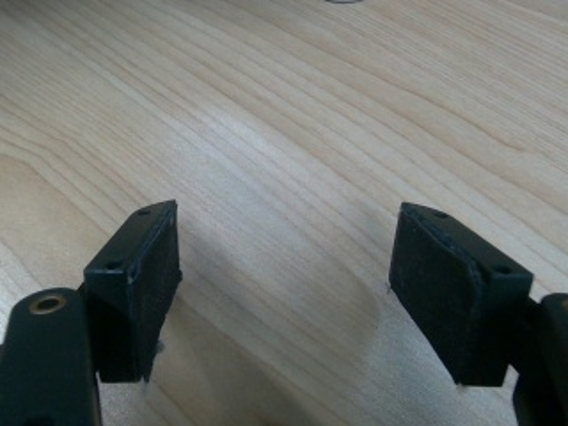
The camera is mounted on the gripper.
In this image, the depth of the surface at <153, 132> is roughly 13 centimeters.
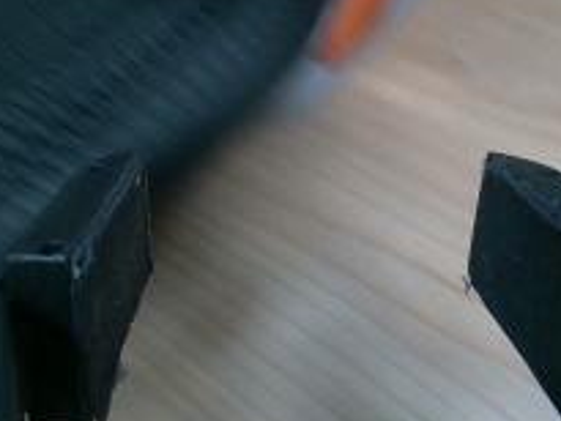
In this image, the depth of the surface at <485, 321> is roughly 18 centimeters.
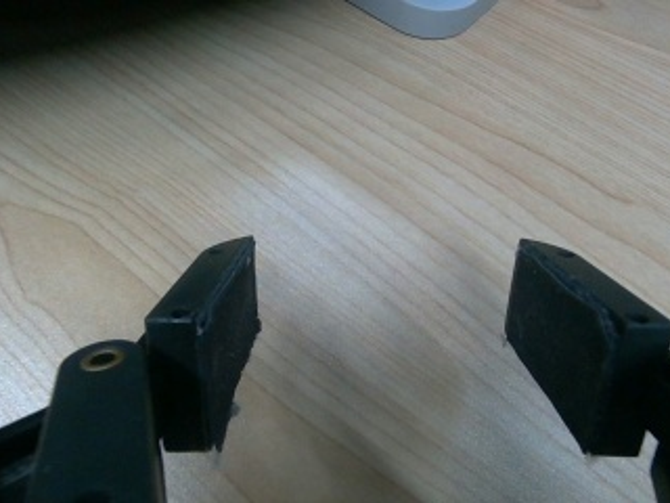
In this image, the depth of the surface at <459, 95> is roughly 17 centimeters.
